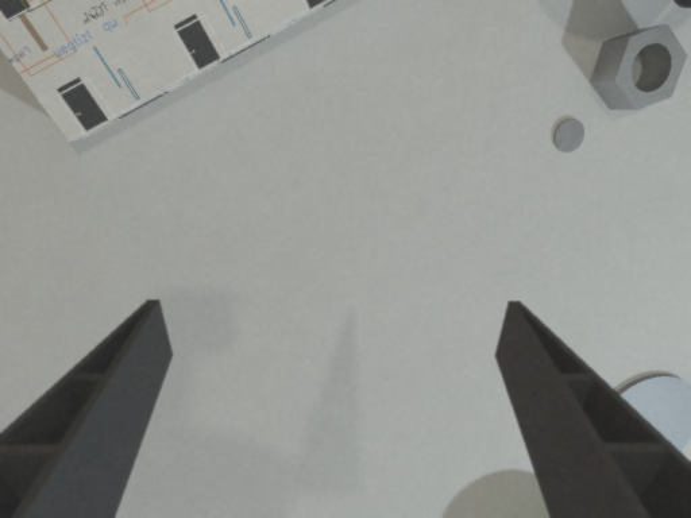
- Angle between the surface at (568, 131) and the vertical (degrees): 90
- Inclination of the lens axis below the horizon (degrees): 69
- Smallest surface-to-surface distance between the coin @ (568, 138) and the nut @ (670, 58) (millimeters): 18
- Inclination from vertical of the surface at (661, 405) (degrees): 90
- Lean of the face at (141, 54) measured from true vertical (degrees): 90
